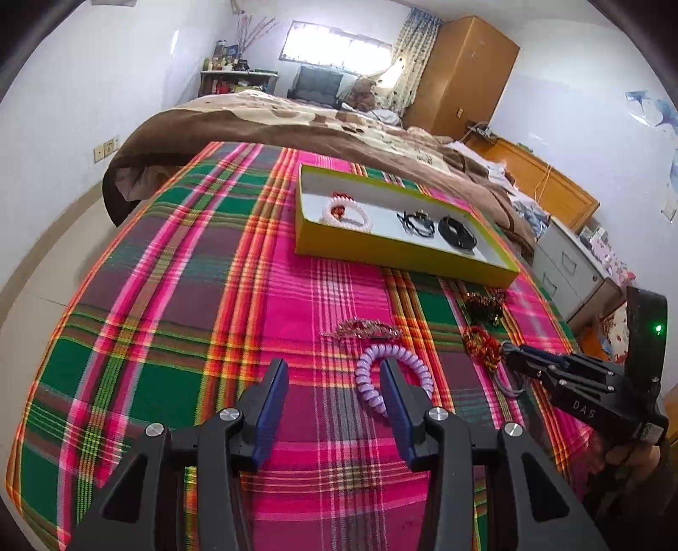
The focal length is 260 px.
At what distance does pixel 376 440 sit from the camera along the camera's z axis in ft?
0.424

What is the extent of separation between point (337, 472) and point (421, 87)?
3.114 metres

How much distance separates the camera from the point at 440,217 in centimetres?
37.1

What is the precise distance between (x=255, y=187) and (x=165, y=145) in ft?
1.847

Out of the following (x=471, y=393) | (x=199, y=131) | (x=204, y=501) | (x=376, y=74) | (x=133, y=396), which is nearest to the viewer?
(x=204, y=501)

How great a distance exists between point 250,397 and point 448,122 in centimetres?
258.6

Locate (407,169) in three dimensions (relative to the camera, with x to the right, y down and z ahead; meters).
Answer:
(0.251, -0.445, 0.815)

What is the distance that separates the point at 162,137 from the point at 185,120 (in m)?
0.091

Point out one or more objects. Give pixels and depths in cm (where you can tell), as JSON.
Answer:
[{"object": "pink sparkly clip", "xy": [362, 329], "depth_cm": 17.9}, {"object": "yellow-green tray", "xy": [382, 250], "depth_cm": 22.4}, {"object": "purple coil band", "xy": [363, 378]}]

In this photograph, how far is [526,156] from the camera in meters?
1.311

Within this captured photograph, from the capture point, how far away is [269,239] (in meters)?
0.222

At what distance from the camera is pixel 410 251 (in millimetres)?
228

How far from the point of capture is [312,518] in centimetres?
8.9

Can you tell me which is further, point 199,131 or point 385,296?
point 199,131

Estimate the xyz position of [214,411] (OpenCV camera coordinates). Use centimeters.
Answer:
(-6.2, 5.9, 11.4)

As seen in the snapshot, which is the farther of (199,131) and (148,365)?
(199,131)

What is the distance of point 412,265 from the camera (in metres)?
0.244

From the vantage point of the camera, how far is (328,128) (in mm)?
818
